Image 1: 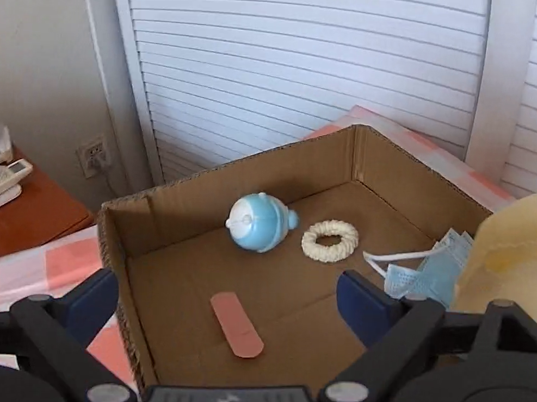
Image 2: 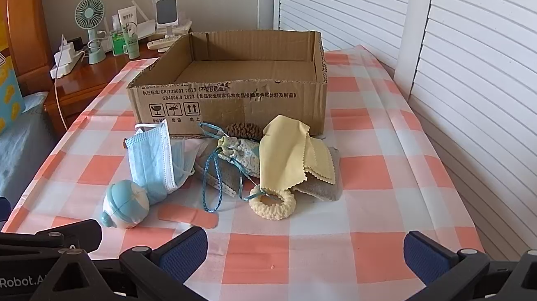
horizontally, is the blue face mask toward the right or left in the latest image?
left
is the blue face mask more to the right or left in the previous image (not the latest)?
right
